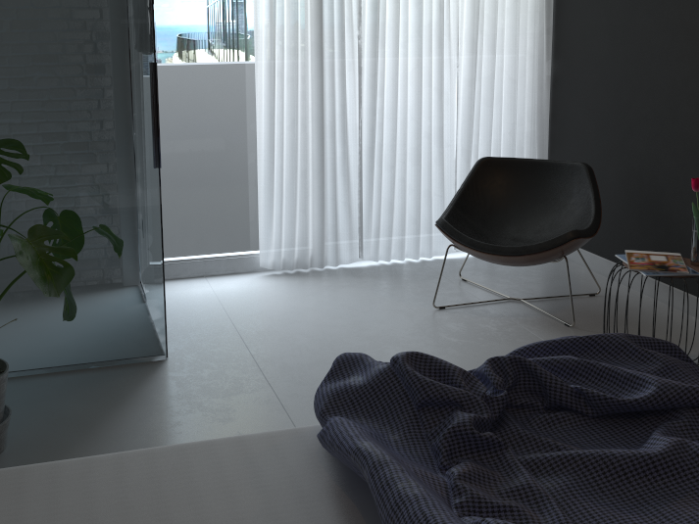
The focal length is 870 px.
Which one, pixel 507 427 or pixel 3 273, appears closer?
pixel 507 427

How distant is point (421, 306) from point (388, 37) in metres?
1.58

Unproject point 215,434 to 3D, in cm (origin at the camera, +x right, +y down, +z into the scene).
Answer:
(-47, 60, 309)

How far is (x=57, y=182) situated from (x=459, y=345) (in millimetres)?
1869

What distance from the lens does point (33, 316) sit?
3.53 metres

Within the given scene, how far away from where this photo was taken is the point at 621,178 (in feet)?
15.6

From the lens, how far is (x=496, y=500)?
167 cm

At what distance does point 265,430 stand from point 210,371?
1.94 feet

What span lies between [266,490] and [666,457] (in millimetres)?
807

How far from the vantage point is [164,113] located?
15.4ft

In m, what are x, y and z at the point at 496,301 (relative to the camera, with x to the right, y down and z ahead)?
(0.75, 0.20, 4.52)

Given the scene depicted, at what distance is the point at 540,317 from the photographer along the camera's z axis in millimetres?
4296

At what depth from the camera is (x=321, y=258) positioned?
506cm

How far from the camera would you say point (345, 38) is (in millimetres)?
4825

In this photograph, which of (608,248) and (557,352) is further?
(608,248)

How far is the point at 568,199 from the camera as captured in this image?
180 inches

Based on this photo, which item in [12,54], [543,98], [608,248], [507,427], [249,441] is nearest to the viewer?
[507,427]

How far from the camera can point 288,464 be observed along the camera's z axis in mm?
1992

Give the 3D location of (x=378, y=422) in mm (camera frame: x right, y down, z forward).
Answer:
(63, 350, 1947)

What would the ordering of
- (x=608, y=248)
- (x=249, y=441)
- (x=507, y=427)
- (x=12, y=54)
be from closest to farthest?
(x=507, y=427)
(x=249, y=441)
(x=12, y=54)
(x=608, y=248)

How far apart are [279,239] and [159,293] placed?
1.38 meters

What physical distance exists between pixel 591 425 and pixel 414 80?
3.35 meters

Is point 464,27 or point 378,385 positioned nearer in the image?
point 378,385
